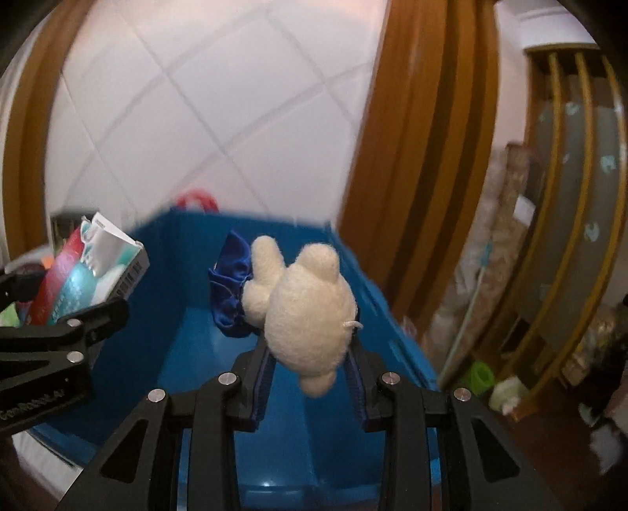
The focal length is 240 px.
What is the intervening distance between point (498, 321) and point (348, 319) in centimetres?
128.5

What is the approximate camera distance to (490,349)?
100.9cm

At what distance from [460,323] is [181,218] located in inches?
44.42

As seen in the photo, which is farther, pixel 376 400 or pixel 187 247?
pixel 187 247

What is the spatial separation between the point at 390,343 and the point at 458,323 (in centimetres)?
90.8

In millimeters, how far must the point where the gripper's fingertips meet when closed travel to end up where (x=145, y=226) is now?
428

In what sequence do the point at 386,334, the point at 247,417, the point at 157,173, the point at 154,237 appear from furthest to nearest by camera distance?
the point at 157,173
the point at 154,237
the point at 386,334
the point at 247,417

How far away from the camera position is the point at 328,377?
0.097 m

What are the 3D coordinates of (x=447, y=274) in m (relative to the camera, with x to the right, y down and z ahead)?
(0.524, 0.026, 0.827)

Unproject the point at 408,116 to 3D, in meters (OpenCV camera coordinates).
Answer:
(0.297, -0.463, 0.596)

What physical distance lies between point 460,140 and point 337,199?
493 mm

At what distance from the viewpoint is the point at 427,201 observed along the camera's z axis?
71.3 cm

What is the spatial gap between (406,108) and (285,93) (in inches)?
15.23

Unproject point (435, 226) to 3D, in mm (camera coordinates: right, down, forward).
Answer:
(425, -141, 745)

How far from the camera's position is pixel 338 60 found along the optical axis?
58.9 centimetres

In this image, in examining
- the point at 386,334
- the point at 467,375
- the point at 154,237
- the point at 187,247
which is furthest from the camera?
the point at 467,375

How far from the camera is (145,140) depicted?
620mm

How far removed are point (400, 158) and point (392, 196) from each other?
0.126 meters

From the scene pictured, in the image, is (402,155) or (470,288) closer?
(402,155)

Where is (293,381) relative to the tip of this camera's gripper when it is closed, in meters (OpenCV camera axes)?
(-0.040, 0.207, 0.351)

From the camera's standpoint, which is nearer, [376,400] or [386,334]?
[376,400]

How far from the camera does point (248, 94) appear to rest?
0.617 metres

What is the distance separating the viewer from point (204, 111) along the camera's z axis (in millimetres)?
617

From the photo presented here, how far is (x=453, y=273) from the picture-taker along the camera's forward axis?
0.827 metres

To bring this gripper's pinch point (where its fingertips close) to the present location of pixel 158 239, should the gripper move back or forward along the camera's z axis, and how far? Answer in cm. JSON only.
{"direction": "forward", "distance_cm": 31.0}

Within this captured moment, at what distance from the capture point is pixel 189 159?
685 mm

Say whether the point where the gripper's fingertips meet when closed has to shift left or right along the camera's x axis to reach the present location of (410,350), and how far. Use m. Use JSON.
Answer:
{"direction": "right", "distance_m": 0.096}
